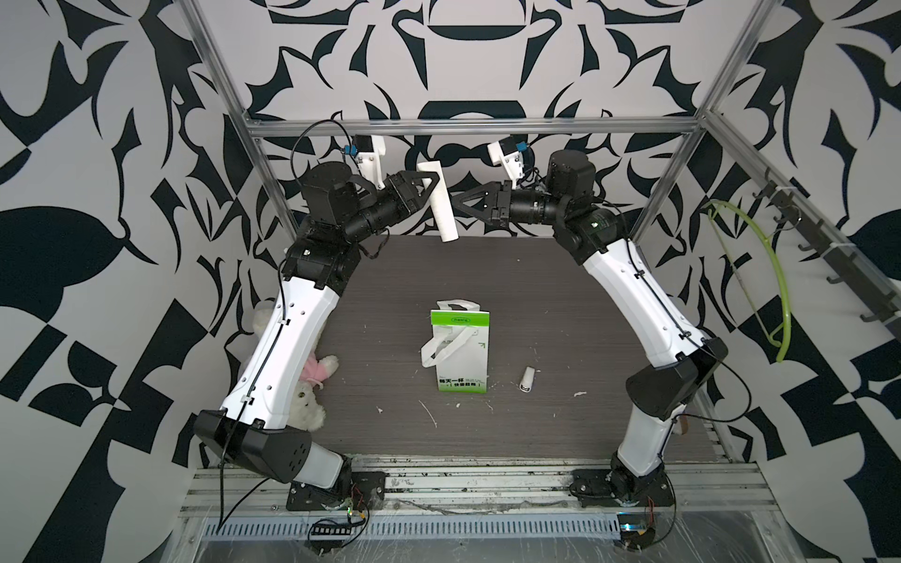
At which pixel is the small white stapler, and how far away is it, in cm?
(526, 383), 87.8 cm
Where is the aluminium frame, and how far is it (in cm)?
(703, 124), 91.5 cm
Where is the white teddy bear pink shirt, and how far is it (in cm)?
(307, 409), 79.9 cm
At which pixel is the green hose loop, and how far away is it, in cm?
(709, 205), 90.8 cm
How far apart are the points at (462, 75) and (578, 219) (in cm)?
54.4
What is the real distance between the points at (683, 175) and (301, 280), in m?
1.082
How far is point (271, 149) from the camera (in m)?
1.006
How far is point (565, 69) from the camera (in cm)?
85.4
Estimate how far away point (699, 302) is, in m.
0.960
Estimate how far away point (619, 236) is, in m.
0.524
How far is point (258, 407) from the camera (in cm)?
40.2
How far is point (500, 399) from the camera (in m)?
0.882
